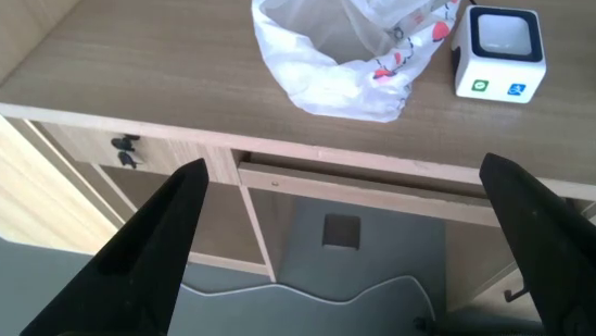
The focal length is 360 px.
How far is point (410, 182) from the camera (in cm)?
52.6
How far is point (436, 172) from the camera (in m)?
0.431
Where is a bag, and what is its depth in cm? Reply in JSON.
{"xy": [351, 35], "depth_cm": 53.6}
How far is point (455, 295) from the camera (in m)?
0.964
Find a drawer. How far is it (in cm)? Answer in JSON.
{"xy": [161, 154], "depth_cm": 53.7}
